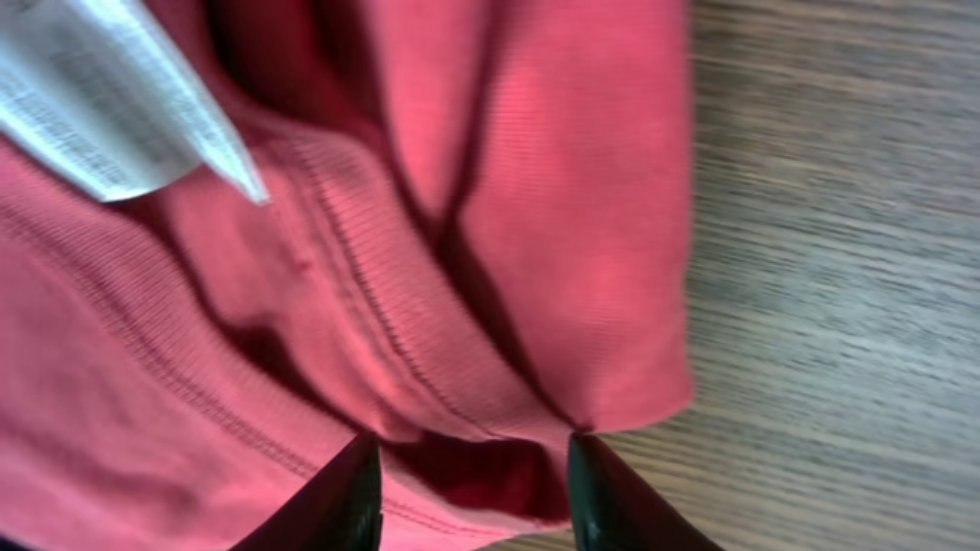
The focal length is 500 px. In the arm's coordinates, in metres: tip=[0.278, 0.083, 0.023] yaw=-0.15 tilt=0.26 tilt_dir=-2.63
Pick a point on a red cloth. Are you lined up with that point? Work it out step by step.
Red cloth: at (434, 305)
Where the gripper would land: (487, 443)
Error right in the picture: about -0.010 m
Error up in the picture: about 0.030 m
Picture right, in the arm's axes = (cos(yaw), sin(yaw)) = (cos(-0.15), sin(-0.15)) = (0.989, -0.149)
Picture up, in the arm's axes = (-sin(yaw), cos(yaw)) = (0.149, 0.989)
Move = error right * picture right + error up * picture up = -0.010 * (0.989, -0.149) + 0.030 * (0.149, 0.989) = (-0.005, 0.031) m
Goal = tip + move = (0.278, 0.083) + (-0.005, 0.031) = (0.273, 0.114) m
Length of the move = sqrt((-0.005)^2 + 0.031^2) = 0.031 m
Lined up (within 0.02 m)? 0.031 >= 0.02, so no
